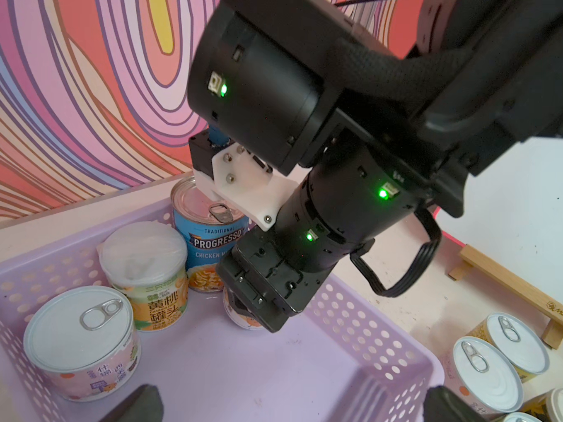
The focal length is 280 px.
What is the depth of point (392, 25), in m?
0.611
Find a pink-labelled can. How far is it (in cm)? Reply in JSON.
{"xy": [81, 344], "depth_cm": 22.3}
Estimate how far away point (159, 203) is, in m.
0.319
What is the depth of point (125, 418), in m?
0.080
